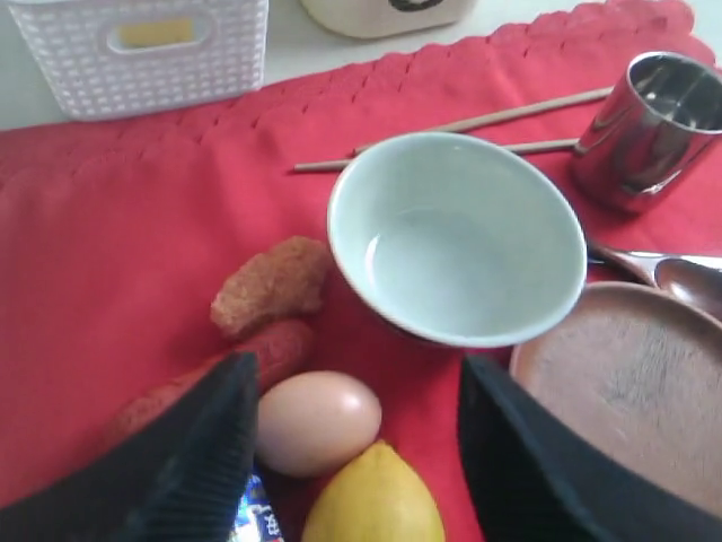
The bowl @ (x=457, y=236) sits 32.3 centimeters from the camera.
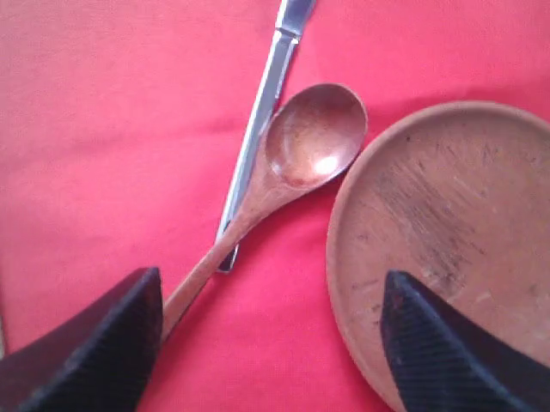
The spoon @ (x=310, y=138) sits 19.2 centimeters from the camera.
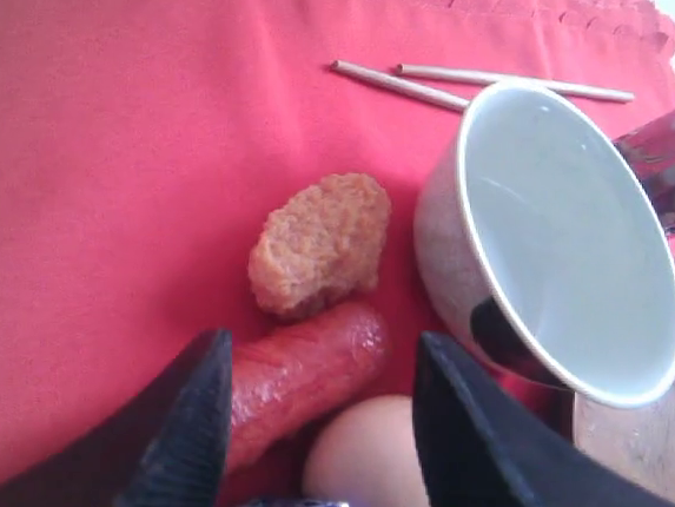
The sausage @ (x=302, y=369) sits 16.4 centimeters from the camera.
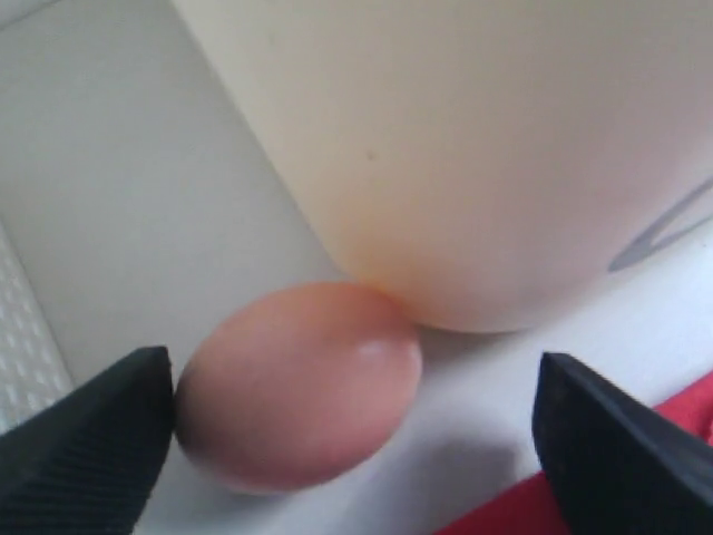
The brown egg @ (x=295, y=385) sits 10.4 centimeters from the camera.
